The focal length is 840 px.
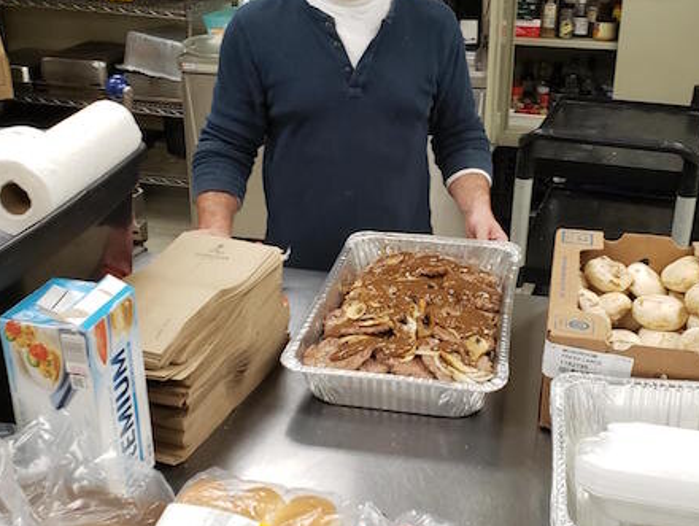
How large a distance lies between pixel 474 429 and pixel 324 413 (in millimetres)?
215

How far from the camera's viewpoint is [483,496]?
104 cm

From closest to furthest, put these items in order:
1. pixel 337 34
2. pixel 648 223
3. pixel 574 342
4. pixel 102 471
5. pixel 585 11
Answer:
pixel 102 471 < pixel 574 342 < pixel 337 34 < pixel 648 223 < pixel 585 11

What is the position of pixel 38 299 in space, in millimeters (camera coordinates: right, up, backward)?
(-331, -40, -929)

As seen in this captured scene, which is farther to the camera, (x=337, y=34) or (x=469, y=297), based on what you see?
(x=337, y=34)

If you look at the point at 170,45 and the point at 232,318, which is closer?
the point at 232,318

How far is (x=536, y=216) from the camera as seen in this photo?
281 cm

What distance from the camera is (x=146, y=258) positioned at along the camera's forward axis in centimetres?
142

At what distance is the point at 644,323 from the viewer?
1205mm

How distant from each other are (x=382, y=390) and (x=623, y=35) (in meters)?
2.60

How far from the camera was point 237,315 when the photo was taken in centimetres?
119

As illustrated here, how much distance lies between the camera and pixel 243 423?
47.0 inches

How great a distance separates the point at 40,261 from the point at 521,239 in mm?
1616

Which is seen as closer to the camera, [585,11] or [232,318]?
[232,318]

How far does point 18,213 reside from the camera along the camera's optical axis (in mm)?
1006

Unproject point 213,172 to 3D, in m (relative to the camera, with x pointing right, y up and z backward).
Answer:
(-0.30, 0.20, -1.94)

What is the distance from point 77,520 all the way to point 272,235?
1269mm

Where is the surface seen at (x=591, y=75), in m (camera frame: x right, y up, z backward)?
(1.09, 0.84, -3.73)

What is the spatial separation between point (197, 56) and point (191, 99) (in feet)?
0.59

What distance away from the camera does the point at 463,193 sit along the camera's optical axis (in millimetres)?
1961

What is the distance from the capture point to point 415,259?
1453 millimetres

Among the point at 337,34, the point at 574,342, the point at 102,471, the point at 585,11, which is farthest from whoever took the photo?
the point at 585,11

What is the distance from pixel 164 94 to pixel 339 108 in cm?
209
